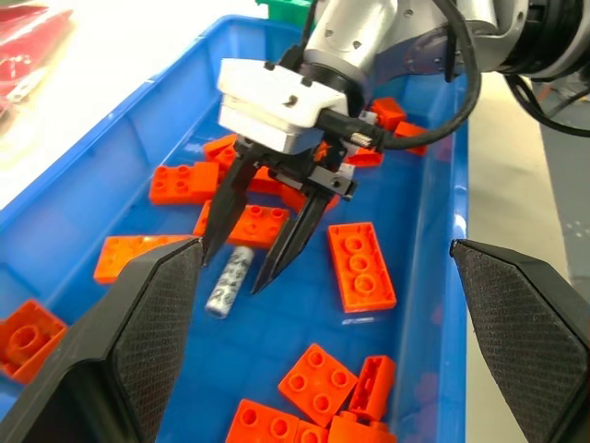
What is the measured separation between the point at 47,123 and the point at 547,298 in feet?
1.286

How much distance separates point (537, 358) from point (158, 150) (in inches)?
10.76

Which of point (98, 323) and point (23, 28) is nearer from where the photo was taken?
point (98, 323)

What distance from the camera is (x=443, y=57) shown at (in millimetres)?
202

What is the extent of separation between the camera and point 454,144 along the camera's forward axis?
0.235 metres

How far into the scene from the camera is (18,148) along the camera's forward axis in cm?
30.2

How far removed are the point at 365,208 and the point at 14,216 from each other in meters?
0.212

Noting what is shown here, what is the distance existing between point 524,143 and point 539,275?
331 millimetres

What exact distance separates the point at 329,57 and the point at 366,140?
6.2cm

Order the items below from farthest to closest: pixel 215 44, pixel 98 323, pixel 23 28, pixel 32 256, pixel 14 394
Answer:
pixel 23 28 → pixel 215 44 → pixel 32 256 → pixel 14 394 → pixel 98 323

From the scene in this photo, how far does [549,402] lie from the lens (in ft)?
0.207

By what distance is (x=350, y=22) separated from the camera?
0.182m

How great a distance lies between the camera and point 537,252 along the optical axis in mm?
260

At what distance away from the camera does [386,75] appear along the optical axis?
0.214 metres

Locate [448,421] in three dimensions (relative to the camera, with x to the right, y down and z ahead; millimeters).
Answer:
(57, 72, 131)

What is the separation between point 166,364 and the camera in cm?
7.4

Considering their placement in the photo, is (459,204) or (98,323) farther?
(459,204)

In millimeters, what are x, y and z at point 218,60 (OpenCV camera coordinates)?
(-70, -158, 338)

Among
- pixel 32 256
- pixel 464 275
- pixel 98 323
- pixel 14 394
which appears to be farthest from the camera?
pixel 32 256

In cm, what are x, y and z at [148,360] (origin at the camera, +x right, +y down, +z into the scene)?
(-2.7, 2.5, 6.7)

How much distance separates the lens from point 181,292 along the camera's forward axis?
0.279 feet

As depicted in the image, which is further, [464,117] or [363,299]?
[363,299]

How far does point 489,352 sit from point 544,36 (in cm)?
22.1
